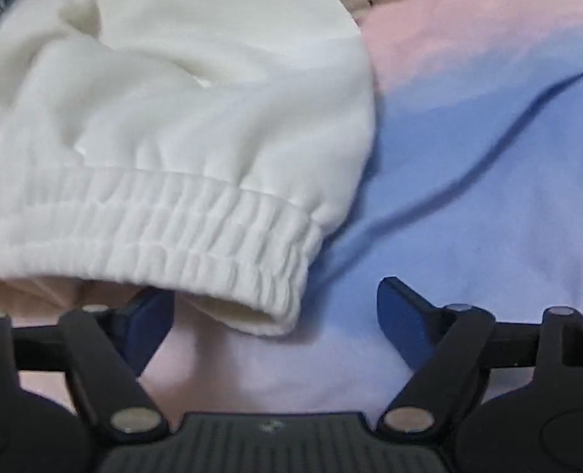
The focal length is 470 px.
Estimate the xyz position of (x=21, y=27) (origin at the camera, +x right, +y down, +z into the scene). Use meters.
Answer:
(-0.206, -0.154, 0.287)

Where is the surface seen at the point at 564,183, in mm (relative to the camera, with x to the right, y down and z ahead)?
(128, -22, 194)

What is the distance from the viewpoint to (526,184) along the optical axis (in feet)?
0.659

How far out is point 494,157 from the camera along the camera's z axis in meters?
0.217

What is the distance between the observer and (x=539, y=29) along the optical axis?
27.8 cm

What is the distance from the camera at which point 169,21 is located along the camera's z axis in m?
0.311

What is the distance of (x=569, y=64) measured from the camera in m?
0.241

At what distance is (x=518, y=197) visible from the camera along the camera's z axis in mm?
198

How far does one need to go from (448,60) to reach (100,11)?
0.276 metres

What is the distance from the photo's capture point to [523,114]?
0.745 ft

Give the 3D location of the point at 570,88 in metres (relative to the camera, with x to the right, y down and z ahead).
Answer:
(0.165, -0.082, 0.230)

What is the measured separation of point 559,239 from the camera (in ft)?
0.578

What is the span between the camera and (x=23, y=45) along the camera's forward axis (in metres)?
0.290

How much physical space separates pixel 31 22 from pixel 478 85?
32.1 centimetres
